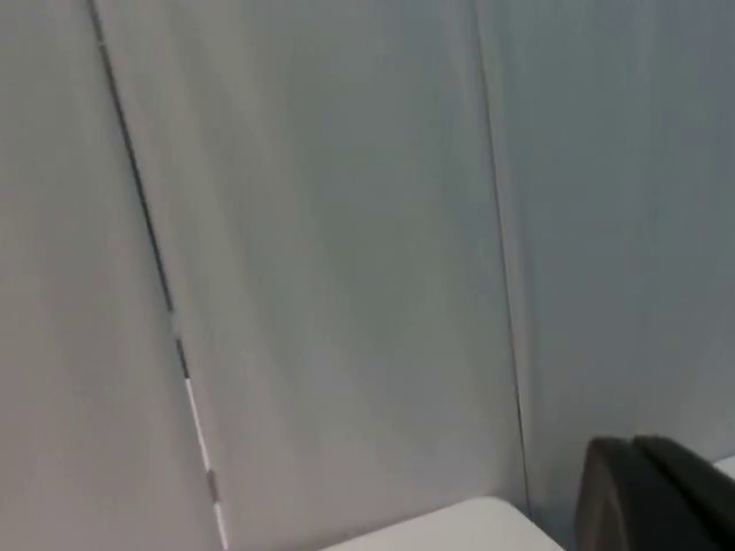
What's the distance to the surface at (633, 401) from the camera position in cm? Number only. 81.6
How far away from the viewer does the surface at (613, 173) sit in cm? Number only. 72.1
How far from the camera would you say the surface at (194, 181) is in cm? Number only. 59.9
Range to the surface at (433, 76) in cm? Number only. 63.5
